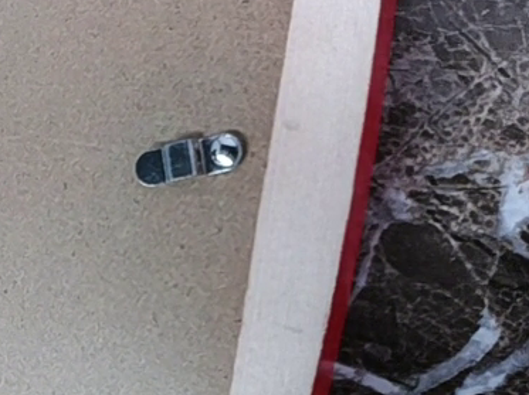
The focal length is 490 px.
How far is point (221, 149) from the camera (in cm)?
10.2
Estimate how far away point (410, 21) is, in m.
0.091
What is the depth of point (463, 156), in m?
0.090
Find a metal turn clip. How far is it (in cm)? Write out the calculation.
Location: (187, 157)
Edge pixels: (135, 168), (246, 148)
Apparent span = √((246 − 135)² + (168 − 148)²) = 113 px
Real span ≈ 2.5 cm
Depth = focal length × real span / apparent span = 490 × 2.5 / 113 = 10.8 cm
